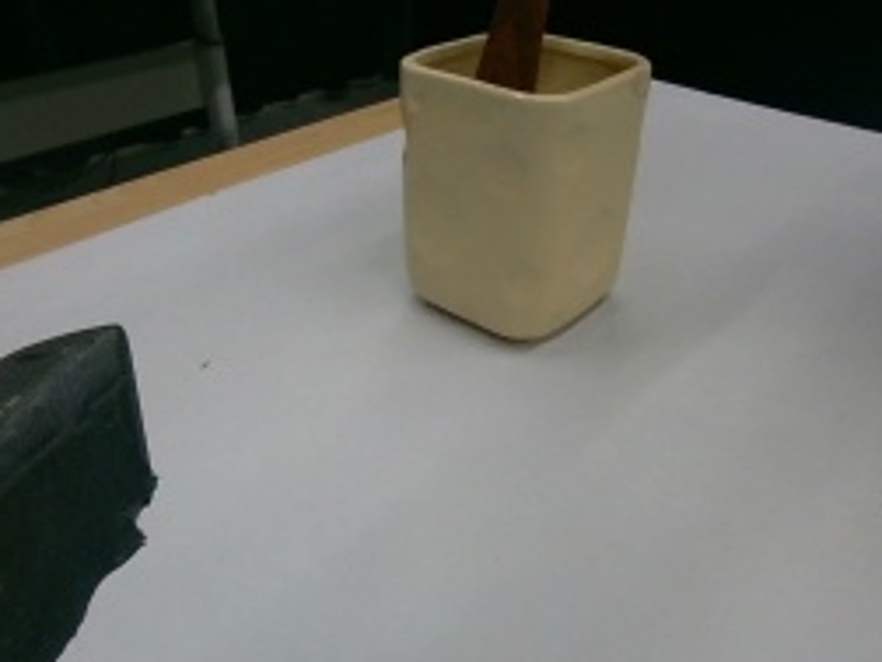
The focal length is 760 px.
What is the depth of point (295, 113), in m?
2.372
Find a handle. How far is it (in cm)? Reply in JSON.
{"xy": [519, 22], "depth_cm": 30.7}
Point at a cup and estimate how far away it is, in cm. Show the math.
Pixel: (523, 180)
Edge pixels: (525, 92), (525, 338)
Apparent size = 338 - 92 = 246 px
Real size: about 10.1 cm
Distance from the camera = focal length * real size / apparent size = 760 * 10.1 / 246 = 31.2 cm
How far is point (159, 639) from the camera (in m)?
0.218
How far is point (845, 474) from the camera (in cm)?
27.9
